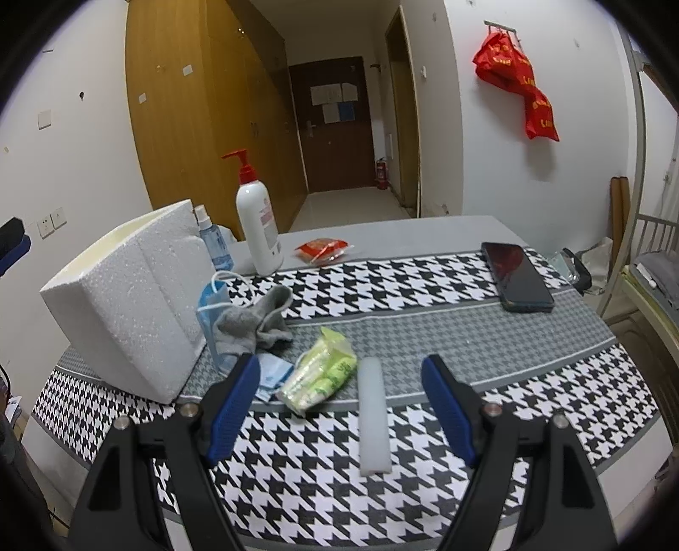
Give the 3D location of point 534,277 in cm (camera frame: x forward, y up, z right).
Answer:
(29.1, 1.5, 27.3)

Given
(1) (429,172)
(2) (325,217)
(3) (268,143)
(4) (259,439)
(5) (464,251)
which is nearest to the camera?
(4) (259,439)

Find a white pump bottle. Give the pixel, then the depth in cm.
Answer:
(257, 221), 35.5 cm

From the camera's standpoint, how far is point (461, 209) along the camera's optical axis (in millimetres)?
1245

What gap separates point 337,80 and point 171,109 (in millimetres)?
2780

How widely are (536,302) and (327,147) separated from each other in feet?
12.43

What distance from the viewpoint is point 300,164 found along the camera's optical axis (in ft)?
11.11

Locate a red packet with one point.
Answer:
[323, 250]

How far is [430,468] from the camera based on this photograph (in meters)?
0.15

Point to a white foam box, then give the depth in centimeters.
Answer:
(127, 297), 17.0 centimeters

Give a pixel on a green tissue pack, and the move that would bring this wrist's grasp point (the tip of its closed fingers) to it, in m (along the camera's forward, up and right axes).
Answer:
(321, 371), offset (0.077, -0.032, -0.017)

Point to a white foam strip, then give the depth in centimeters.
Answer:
(374,418), 18.4 centimeters

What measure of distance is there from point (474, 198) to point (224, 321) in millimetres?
1365

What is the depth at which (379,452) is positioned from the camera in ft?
0.52

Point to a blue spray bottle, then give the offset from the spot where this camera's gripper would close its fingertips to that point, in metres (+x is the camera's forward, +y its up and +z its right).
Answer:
(212, 242), offset (0.277, 0.116, -0.221)

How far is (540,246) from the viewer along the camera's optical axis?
4.270 feet

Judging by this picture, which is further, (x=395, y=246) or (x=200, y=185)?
(x=200, y=185)

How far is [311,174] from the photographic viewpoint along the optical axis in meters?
3.64

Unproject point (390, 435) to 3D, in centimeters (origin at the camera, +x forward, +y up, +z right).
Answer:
(17.9, -11.6, 3.9)

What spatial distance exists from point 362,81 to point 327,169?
148.2 centimetres

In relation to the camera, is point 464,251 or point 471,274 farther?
point 464,251

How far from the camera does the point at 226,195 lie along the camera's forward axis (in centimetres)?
132.3

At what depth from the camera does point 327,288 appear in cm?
35.7
